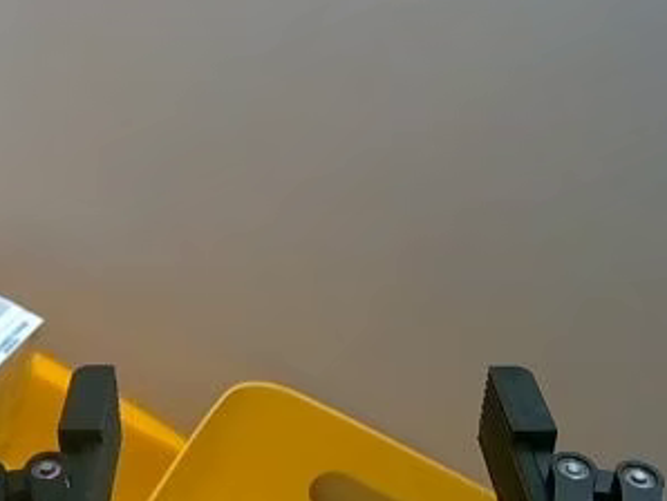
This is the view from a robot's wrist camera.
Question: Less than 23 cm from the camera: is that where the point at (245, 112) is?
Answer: no

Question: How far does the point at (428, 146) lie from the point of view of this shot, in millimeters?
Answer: Seen from the camera, the point at (428, 146) lies at a depth of 401 mm.

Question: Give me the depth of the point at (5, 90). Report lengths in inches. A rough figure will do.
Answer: In camera coordinates, the point at (5, 90) has a depth of 17 in.

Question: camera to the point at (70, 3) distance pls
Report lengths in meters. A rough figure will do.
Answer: The distance between the lens and the point at (70, 3) is 0.42 m.

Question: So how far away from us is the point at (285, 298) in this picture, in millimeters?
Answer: Measured from the camera, the point at (285, 298) is 443 mm away.

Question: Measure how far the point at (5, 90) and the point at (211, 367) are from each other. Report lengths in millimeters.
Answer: The distance from the point at (5, 90) to the point at (211, 367) is 182 mm.

